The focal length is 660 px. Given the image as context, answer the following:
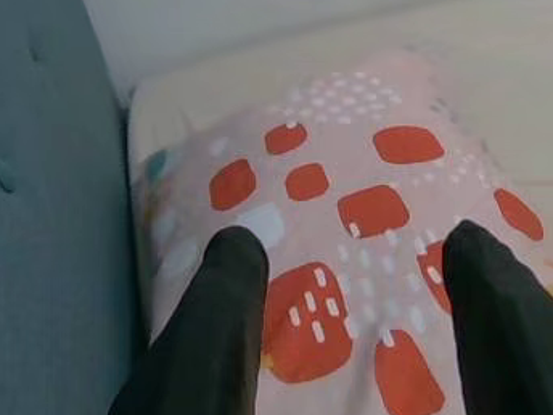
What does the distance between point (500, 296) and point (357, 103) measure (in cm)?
56.8

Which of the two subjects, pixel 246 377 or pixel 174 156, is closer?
pixel 246 377

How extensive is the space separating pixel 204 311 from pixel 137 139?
828 millimetres

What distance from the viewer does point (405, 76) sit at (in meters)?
0.689

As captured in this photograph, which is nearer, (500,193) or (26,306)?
(26,306)

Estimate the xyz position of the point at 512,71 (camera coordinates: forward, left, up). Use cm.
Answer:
(86.2, -31.9, 18.4)

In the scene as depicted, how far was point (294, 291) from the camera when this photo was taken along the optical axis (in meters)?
0.463

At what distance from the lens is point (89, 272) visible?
534 millimetres

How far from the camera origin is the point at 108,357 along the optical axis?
51.0cm

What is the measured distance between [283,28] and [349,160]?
518mm

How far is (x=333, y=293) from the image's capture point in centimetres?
45.6

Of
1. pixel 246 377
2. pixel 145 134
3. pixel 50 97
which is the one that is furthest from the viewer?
pixel 145 134

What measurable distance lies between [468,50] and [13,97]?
659mm

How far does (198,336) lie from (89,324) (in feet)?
1.433

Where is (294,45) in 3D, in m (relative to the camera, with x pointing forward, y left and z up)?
(1.012, -0.029, 0.254)

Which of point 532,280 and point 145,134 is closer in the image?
point 532,280

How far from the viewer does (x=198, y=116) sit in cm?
90.0

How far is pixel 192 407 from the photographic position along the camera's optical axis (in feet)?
0.225

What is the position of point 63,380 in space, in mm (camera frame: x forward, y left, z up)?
(405, 127, -102)

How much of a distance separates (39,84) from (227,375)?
0.530 meters

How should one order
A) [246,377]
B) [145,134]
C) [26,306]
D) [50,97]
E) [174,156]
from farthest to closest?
[145,134], [174,156], [50,97], [26,306], [246,377]

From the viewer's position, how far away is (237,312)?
0.276ft

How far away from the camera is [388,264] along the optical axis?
1.527 feet
